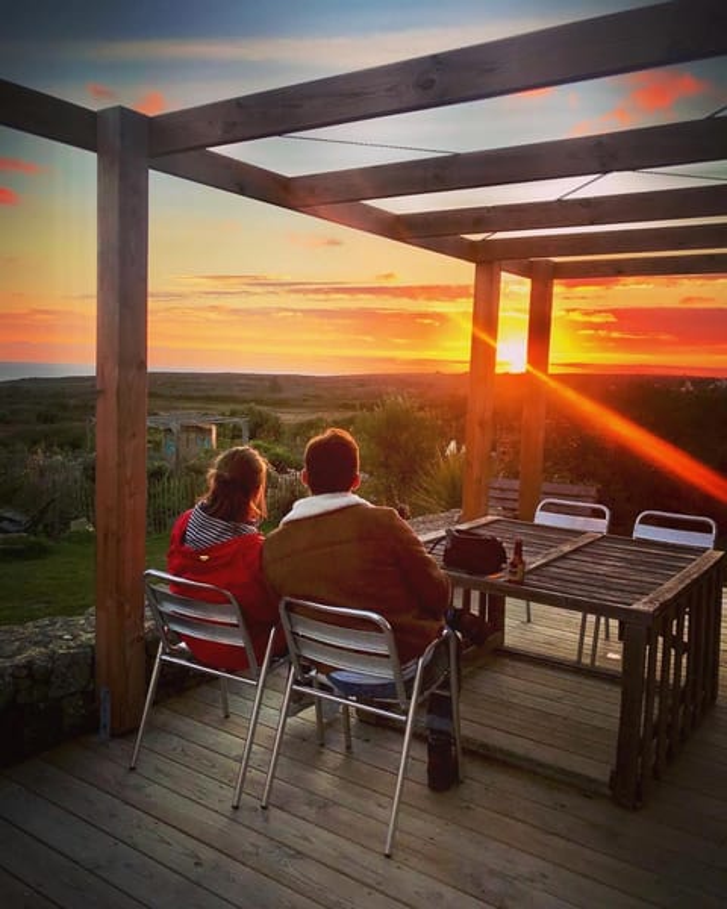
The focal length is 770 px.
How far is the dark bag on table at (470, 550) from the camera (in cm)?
324.5
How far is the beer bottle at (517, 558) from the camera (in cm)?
315.2
